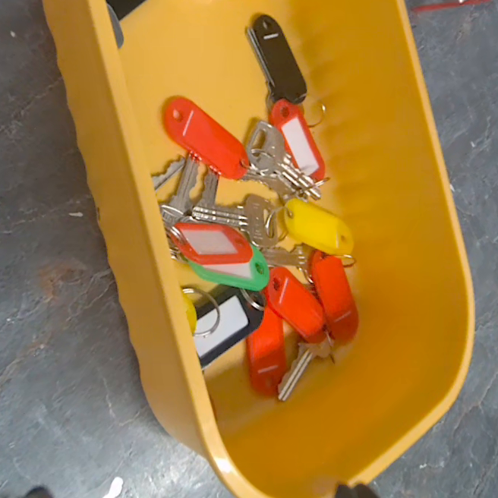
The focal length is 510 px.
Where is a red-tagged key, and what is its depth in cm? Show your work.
Position in the image: (193, 130)
Endpoints: (165, 105), (245, 173)
Apparent size = sqrt((245 - 165)**2 + (173 - 105)**2) = 105 px
Actual size ~ 5.1 cm
Distance = focal length * actual size / apparent size = 510 * 5.1 / 105 = 24.8 cm
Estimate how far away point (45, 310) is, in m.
0.198
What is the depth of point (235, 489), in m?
0.160
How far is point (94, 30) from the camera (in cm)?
15.2
